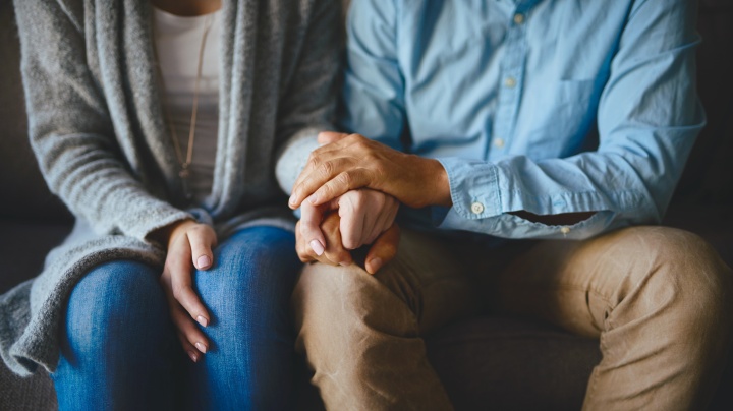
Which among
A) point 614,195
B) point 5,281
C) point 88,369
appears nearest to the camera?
point 88,369

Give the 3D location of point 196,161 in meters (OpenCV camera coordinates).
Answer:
(-0.31, -0.08, 0.95)

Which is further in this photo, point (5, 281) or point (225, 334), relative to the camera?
point (5, 281)

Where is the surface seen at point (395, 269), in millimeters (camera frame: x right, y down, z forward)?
(42, 93, 748)

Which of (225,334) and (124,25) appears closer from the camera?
(225,334)

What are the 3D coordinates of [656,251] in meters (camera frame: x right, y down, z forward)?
(0.38, 0.06, 0.68)

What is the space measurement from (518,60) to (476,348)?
475 millimetres

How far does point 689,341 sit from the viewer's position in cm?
62

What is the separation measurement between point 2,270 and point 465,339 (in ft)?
2.73

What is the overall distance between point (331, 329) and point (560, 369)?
37 centimetres

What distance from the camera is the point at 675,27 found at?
78 cm

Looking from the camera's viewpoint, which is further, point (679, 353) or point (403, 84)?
point (403, 84)

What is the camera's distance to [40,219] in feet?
3.68

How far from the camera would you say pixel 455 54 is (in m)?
0.88

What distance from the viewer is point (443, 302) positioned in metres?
0.80

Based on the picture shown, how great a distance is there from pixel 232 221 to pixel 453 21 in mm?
515

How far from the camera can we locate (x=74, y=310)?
0.65 metres

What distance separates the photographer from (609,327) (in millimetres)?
707

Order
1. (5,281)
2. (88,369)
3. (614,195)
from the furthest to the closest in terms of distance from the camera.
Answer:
(5,281) > (614,195) > (88,369)

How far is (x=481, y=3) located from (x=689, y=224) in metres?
0.60

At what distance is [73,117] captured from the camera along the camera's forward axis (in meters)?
0.85

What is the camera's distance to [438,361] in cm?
77

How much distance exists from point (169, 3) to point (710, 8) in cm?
106
